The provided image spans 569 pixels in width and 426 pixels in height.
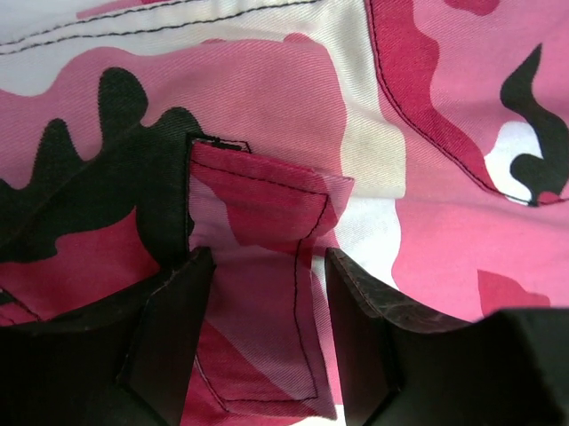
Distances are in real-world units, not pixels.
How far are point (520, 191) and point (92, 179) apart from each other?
0.602 feet

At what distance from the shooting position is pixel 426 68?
0.141 metres

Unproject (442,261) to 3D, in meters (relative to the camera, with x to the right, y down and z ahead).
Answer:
(0.076, 0.021, 0.161)

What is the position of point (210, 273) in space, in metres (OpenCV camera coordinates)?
(-0.028, 0.024, 0.145)

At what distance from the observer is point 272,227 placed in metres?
0.132

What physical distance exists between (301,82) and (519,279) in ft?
0.496

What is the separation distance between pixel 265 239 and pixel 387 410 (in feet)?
0.250

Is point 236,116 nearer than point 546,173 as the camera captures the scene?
Yes

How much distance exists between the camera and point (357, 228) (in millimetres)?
144

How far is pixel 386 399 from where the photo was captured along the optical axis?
6.8 cm

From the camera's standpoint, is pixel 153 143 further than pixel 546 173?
No

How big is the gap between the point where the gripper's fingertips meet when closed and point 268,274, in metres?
0.011

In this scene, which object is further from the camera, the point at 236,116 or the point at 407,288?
the point at 407,288

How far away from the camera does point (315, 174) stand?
12.2cm

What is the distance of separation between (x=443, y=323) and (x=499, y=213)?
0.395ft

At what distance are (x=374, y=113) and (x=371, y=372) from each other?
0.097m

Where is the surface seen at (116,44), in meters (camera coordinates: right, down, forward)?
(-0.052, -0.055, 0.111)

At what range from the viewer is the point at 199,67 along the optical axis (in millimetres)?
115

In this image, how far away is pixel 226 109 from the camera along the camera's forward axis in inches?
4.64

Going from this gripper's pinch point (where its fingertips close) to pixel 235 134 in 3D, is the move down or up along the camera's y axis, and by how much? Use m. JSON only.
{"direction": "up", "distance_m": 0.045}

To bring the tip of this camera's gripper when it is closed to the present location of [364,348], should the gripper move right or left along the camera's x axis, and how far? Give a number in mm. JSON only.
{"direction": "right", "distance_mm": 25}

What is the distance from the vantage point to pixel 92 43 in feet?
0.359

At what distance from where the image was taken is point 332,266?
0.424 feet

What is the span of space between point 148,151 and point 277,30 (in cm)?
6.1

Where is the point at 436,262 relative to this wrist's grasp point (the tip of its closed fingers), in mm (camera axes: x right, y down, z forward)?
(79, 4, 11)
